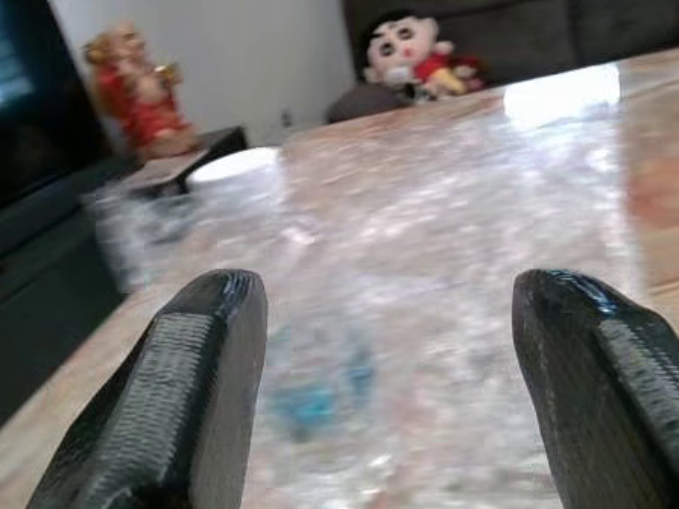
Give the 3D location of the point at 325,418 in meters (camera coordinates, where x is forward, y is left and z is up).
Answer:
(0.218, 0.005, -0.058)

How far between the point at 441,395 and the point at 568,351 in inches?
5.91

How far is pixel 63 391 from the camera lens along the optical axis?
39.3 cm

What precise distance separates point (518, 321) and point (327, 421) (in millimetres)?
130

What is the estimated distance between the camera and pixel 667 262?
1.039 ft

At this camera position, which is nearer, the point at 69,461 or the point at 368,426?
the point at 69,461

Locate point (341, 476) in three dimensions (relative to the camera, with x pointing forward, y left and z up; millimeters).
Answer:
(211, 0, -75)

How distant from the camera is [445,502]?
0.196 m

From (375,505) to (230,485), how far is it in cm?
14.0

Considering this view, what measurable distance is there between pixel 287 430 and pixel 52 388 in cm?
25.2

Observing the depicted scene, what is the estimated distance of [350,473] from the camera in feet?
0.691

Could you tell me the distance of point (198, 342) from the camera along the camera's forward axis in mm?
70

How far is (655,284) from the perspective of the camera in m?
0.299

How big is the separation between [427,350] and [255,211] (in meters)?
0.087

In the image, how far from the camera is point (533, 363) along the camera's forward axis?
0.097 metres

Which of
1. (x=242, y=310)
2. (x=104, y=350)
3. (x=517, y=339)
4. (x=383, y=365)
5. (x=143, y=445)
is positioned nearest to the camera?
(x=143, y=445)

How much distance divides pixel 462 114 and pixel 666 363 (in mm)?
746

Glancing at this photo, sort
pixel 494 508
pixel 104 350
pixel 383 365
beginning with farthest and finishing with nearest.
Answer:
pixel 104 350
pixel 383 365
pixel 494 508

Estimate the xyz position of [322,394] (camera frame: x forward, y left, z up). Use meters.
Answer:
(0.218, 0.006, -0.049)

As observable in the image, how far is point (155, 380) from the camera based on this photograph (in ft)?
0.211

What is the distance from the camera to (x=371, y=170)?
0.647 m

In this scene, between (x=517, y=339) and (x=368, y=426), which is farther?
(x=368, y=426)

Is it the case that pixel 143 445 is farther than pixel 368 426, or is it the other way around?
pixel 368 426
